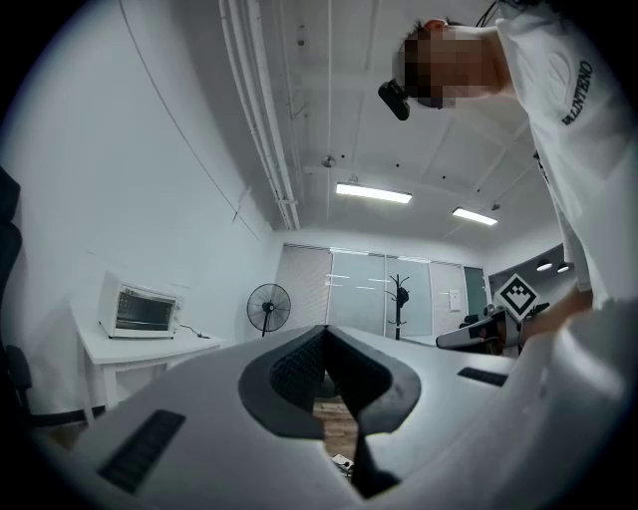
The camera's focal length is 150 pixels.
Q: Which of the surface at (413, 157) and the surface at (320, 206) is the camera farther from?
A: The more distant is the surface at (320, 206).
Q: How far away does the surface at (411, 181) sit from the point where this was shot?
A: Roughly 8.0 ft from the viewpoint.
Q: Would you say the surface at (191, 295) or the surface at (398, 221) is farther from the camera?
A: Farther: the surface at (398, 221)
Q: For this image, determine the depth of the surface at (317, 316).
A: About 8.5 ft from the camera.
